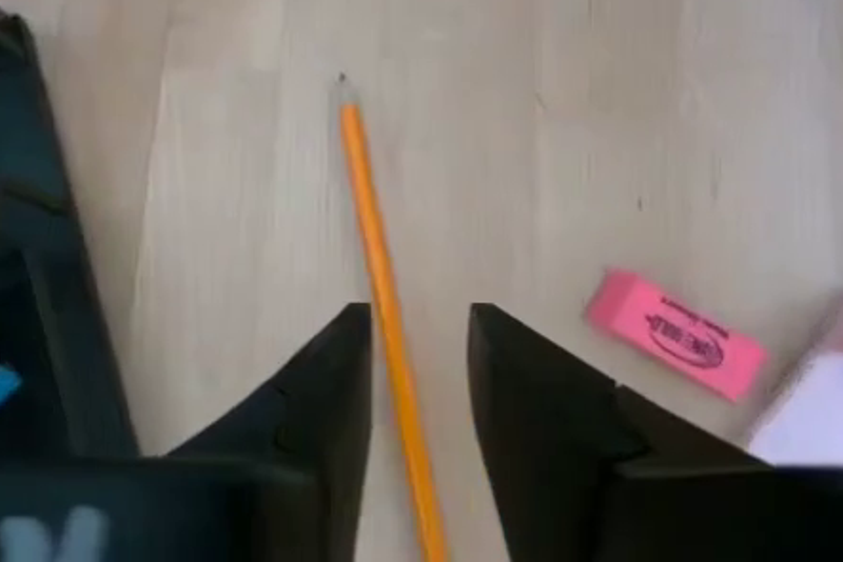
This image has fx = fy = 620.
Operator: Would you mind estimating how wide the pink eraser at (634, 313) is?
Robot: Approx. 1.8 centimeters
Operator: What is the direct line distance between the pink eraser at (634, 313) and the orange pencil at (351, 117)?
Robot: Approx. 11.6 centimeters
